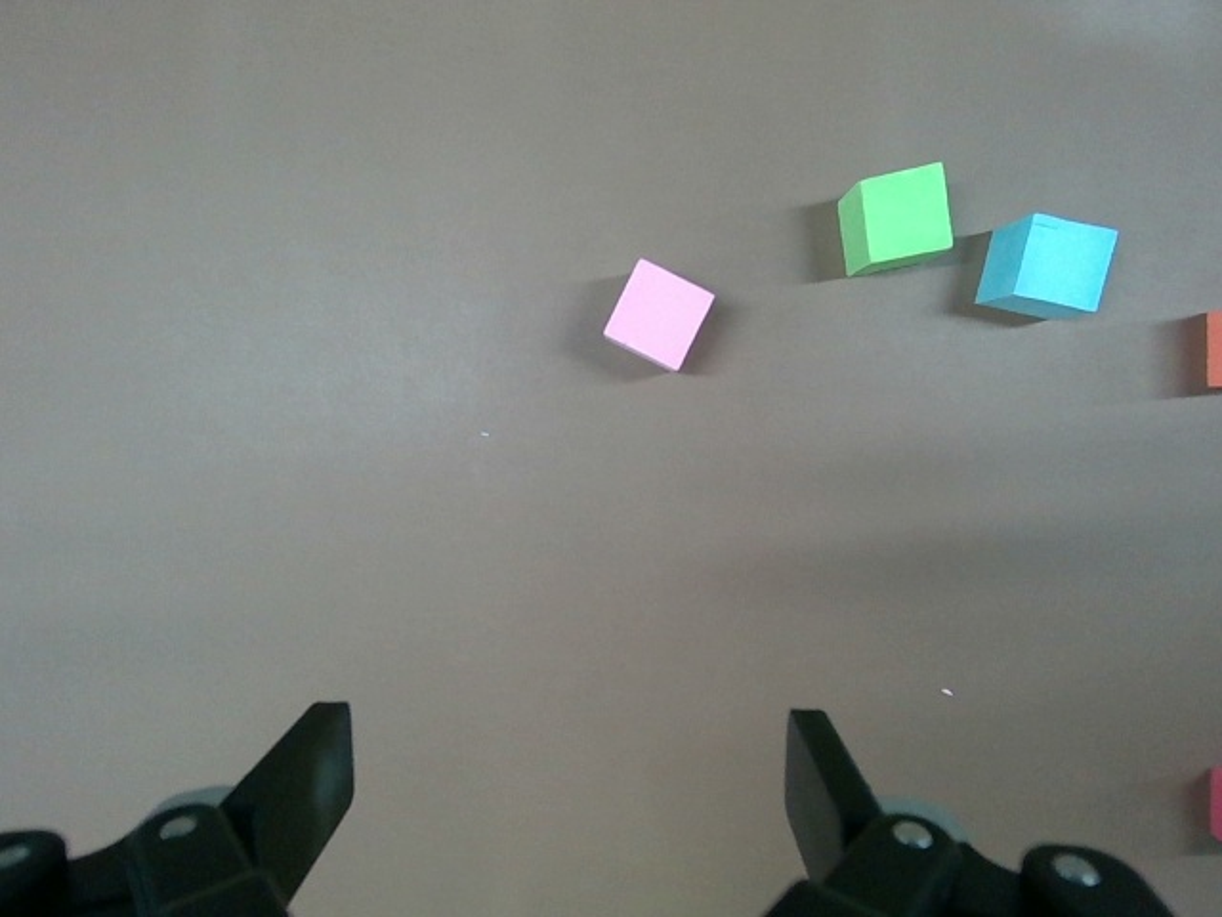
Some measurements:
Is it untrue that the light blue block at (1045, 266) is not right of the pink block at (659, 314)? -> yes
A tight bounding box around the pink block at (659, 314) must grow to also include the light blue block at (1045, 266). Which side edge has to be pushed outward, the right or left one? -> right
